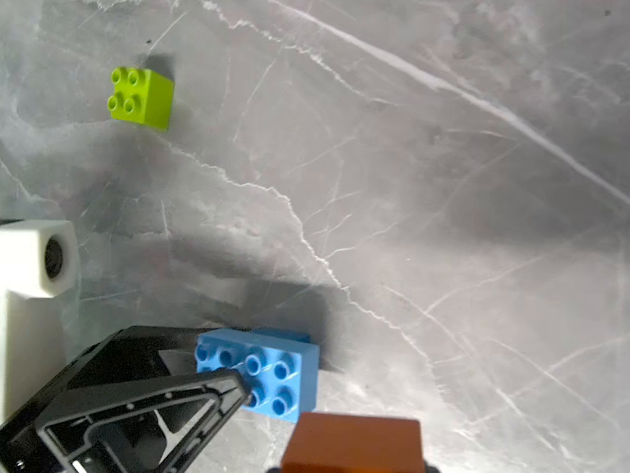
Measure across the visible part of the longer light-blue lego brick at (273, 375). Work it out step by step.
Physical size ~ 6.6 cm
Opposite edges: (195, 364), (317, 382)
Apparent size = sqrt((317 - 195)**2 + (382 - 364)**2) = 123 px
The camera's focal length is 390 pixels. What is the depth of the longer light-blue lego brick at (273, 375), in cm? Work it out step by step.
Depth = focal length * physical size / apparent size = 390 * 6.6 / 123 = 20.9 cm
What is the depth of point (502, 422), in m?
0.184
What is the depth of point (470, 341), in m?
0.188
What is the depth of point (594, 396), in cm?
16.9
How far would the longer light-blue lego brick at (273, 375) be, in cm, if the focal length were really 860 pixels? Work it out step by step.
Depth = focal length * physical size / apparent size = 860 * 6.6 / 123 = 46.1 cm
